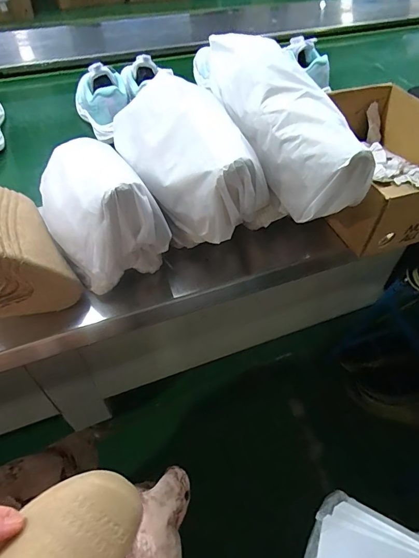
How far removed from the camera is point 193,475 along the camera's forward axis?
1.014 metres

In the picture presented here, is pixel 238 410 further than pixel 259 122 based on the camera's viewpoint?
Yes

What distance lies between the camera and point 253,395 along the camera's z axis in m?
1.104

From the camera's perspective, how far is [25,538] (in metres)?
0.311

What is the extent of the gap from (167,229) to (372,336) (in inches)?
34.41

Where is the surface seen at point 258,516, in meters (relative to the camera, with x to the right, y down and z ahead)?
(0.127, 0.619, 0.967)

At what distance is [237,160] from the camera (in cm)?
33.9

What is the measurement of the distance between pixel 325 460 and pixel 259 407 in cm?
21.9

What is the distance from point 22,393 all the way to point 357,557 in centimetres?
65.1

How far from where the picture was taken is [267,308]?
87.0 centimetres

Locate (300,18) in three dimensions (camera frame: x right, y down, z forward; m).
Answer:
(0.255, -0.733, 1.043)

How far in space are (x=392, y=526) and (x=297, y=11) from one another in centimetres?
123.2

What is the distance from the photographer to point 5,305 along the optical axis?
382 mm

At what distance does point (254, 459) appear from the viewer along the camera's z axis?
1034 mm

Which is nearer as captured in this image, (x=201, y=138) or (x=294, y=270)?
(x=201, y=138)

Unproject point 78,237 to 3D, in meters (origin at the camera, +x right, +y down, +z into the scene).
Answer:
(-0.136, -0.043, 0.385)

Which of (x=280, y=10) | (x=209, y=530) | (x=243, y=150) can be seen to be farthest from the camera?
(x=280, y=10)

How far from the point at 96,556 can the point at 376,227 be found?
43.8 centimetres

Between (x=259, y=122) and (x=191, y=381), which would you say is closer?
(x=259, y=122)

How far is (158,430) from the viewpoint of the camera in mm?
1061

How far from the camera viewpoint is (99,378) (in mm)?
819

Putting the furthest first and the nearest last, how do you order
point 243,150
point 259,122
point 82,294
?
point 82,294 → point 259,122 → point 243,150

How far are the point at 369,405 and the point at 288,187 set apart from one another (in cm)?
86.3
